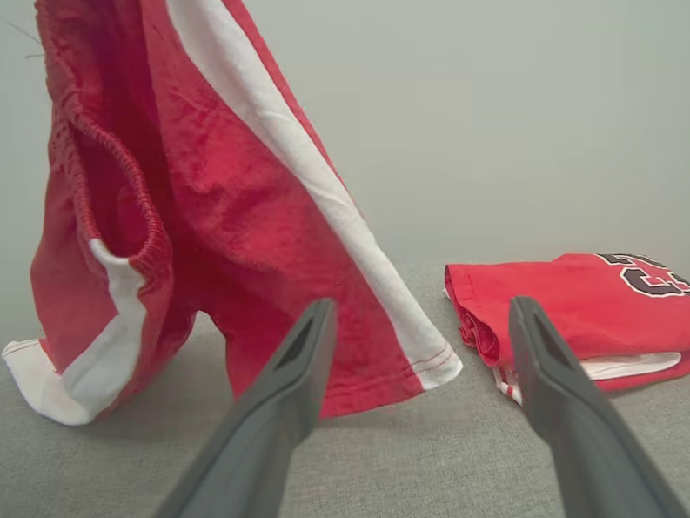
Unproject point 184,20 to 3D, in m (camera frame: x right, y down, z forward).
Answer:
(-0.067, -0.100, 0.194)

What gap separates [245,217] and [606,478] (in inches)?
8.05

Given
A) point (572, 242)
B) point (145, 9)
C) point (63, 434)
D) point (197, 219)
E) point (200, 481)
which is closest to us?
point (200, 481)

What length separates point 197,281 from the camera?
0.267 m

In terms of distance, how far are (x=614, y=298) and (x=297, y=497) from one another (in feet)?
0.838

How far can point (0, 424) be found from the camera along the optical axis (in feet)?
1.059

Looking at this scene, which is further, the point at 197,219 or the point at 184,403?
the point at 184,403

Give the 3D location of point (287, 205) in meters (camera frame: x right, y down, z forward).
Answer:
(-0.029, -0.027, 0.228)

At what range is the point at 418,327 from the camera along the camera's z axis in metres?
0.217

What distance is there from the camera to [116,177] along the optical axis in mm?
230

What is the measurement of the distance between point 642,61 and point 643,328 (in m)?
0.638

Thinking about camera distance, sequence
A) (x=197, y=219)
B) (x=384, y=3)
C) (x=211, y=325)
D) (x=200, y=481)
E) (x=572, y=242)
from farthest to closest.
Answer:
(x=572, y=242) → (x=384, y=3) → (x=211, y=325) → (x=197, y=219) → (x=200, y=481)

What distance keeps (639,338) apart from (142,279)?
0.294 metres

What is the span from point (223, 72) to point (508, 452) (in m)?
0.242

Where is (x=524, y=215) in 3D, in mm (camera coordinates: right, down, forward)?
(341, -84, 784)

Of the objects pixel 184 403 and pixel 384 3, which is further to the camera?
pixel 384 3

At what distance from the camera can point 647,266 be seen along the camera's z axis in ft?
1.081

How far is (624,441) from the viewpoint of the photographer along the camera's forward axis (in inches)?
2.31

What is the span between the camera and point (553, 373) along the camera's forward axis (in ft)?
0.238

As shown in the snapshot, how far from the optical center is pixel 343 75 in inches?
27.49

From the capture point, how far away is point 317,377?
8.9 centimetres

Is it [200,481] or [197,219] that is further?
[197,219]

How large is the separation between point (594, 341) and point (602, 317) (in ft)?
0.115
